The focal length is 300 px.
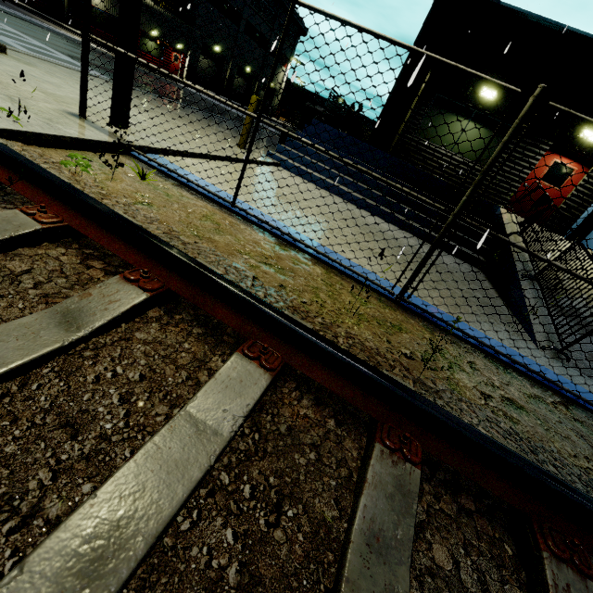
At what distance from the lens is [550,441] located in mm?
2318

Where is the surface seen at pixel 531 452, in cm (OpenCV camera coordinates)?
(163, 108, 205)

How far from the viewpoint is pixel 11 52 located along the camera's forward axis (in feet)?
19.5

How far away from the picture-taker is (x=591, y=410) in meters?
3.04

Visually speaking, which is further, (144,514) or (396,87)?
(396,87)

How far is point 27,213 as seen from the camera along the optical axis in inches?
66.4

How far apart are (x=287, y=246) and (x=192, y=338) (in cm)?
217

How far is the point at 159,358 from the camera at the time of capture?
1389 mm

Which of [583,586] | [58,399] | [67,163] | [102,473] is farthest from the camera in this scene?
[67,163]

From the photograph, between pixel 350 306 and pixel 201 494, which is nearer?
pixel 201 494

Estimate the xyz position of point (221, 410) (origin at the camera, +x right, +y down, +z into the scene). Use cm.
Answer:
(-31, 47, 122)

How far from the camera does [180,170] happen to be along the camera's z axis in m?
4.22

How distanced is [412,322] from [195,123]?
801cm

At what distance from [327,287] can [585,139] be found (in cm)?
1232

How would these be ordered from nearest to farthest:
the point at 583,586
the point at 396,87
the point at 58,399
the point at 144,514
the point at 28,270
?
1. the point at 144,514
2. the point at 58,399
3. the point at 583,586
4. the point at 28,270
5. the point at 396,87

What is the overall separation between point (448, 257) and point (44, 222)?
24.7 feet

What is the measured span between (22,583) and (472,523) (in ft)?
5.23

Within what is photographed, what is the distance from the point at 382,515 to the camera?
1.11 m

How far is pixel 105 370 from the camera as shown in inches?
48.3

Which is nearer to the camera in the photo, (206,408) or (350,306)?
(206,408)

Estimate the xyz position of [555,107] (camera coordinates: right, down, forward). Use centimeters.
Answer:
(209, -153, 239)

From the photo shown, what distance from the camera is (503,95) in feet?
33.0

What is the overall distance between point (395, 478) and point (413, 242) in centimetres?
647
